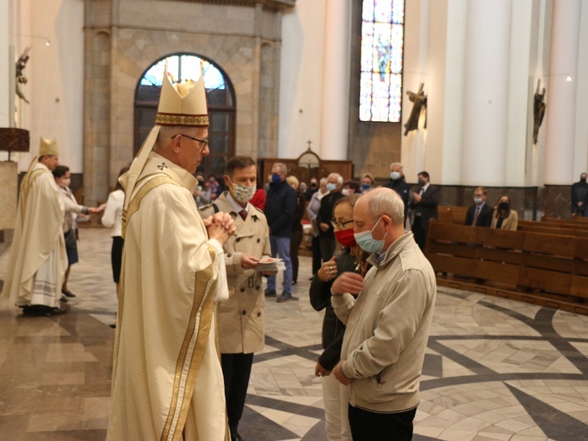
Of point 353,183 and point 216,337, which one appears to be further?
point 353,183

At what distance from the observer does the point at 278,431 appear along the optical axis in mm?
4948

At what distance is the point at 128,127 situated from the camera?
20860 millimetres

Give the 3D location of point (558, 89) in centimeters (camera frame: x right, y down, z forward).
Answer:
(806, -400, 2256)

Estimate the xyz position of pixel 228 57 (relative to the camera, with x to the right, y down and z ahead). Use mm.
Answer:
(-1906, -4758, 21461)

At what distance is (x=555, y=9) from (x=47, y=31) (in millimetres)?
14935

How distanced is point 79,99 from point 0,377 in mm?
16623

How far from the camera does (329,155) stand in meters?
22.2

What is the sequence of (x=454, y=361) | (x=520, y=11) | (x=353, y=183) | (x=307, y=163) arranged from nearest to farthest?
1. (x=454, y=361)
2. (x=353, y=183)
3. (x=520, y=11)
4. (x=307, y=163)

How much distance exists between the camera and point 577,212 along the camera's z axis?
71.4 feet

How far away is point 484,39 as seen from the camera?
56.8 ft

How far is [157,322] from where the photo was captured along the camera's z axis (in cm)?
302

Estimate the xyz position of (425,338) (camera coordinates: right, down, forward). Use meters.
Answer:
(0.55, 0.50, 3.11)

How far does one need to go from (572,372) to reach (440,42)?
12726 mm

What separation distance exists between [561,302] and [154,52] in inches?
579

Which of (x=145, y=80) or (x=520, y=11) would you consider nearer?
(x=520, y=11)

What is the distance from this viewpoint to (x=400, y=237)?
313 cm

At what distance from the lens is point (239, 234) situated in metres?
4.53

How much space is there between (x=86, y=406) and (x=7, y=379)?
883mm

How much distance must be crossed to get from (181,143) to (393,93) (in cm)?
2345

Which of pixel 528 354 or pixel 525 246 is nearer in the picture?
pixel 528 354

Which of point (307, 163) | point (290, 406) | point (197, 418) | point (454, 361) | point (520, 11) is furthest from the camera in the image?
point (307, 163)

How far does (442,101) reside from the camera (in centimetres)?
1791
